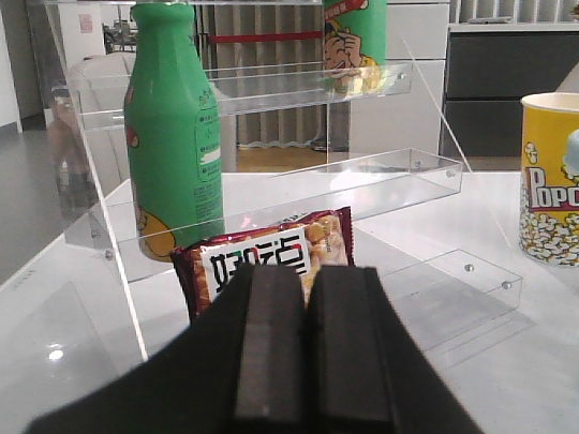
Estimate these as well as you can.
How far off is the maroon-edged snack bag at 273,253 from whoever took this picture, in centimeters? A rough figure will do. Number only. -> 37
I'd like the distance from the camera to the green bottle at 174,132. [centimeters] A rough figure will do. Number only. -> 36
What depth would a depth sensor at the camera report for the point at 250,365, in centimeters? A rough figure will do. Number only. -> 8
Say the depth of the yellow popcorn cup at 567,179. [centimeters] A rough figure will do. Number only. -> 54
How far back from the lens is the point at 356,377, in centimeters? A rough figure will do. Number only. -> 8
